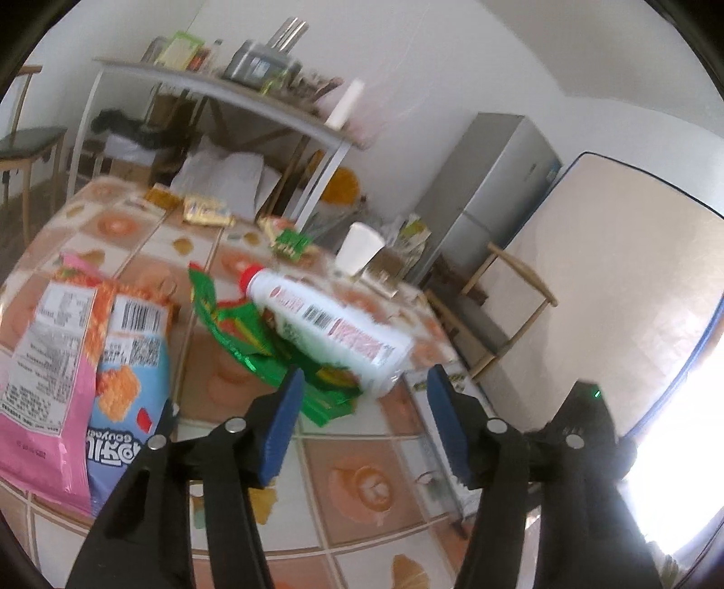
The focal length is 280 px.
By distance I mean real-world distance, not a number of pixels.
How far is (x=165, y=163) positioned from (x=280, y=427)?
131.5cm

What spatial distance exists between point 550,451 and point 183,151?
4.849ft

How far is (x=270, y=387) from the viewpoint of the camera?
223 millimetres

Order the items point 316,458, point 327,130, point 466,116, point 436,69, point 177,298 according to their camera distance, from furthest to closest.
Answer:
1. point 466,116
2. point 436,69
3. point 327,130
4. point 177,298
5. point 316,458

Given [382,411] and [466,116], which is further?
[466,116]

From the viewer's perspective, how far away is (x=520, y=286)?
1.507 meters

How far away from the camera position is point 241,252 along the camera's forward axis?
14.83 inches

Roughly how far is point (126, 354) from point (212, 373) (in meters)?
0.077

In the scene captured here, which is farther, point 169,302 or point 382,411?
point 382,411

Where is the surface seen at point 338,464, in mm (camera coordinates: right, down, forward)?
(-19, 128, 195)

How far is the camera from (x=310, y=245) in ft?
1.752

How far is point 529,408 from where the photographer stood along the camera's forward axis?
1.171m

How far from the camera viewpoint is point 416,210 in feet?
7.027

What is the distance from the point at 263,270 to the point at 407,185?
2.040 metres

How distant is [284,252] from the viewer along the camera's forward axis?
0.416 meters

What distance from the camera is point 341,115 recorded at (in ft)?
2.253

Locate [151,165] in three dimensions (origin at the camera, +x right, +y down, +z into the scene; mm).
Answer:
(-848, -557, 774)

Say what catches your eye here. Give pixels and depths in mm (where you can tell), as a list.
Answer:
- grey fridge (489,190): 1588 mm
- shelf rack (217,91): 589 mm
- white paper cup (360,249): 493 mm
- leaning board (611,290)
- green wrapper (254,335): 254 mm
- white plastic bottle (335,326): 243 mm
